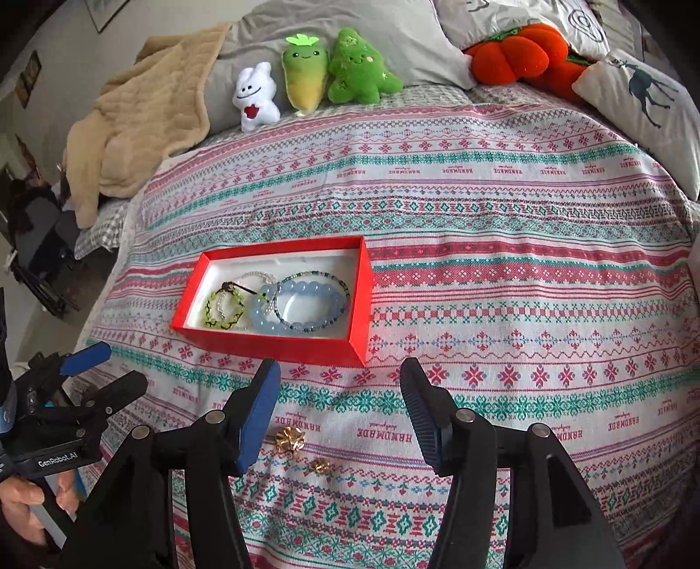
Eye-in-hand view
point (x=449, y=145) distance to camera:
12 inches
proximity winner point (x=158, y=123) vs point (x=245, y=211):
point (x=245, y=211)
estimated depth of point (x=465, y=299):
9 inches
depth to point (x=430, y=332):
8 inches
depth reading for point (x=327, y=277):
9 inches
point (x=245, y=211) to point (x=204, y=342) straight line:
8 inches
camera depth of point (x=204, y=342):
10 inches
